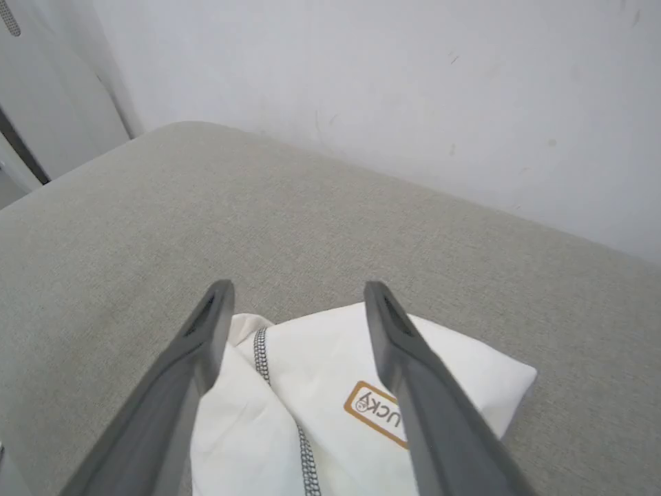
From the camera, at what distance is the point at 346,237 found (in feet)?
1.29

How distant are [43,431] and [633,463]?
41.9cm

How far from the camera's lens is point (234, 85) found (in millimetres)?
680

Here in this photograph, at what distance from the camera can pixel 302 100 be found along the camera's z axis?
2.105 ft

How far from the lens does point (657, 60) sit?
1.245 ft

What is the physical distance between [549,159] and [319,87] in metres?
0.37

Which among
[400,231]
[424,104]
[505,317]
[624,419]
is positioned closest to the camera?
[624,419]

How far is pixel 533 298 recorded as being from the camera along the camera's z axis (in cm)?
31.0

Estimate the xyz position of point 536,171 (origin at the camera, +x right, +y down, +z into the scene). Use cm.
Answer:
(29.4, -10.8, 51.4)

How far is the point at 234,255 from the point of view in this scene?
14.84 inches

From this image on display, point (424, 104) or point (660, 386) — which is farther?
point (424, 104)

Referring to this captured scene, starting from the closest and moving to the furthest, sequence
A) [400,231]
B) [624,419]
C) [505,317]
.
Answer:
[624,419]
[505,317]
[400,231]

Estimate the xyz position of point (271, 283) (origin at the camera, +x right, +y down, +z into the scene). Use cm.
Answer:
(-6.1, 3.7, 34.5)

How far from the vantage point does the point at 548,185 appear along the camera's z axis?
516 mm

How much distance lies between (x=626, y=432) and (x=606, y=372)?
4.4 cm

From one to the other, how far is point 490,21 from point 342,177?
24.9 centimetres

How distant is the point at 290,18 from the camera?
0.55m

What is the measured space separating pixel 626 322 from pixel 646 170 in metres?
0.27

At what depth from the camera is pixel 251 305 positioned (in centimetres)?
32.4

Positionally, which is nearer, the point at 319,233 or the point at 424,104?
the point at 319,233

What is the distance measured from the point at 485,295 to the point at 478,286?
13 millimetres

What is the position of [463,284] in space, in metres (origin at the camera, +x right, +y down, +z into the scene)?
(0.124, 0.034, 0.327)

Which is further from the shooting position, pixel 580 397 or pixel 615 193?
pixel 615 193
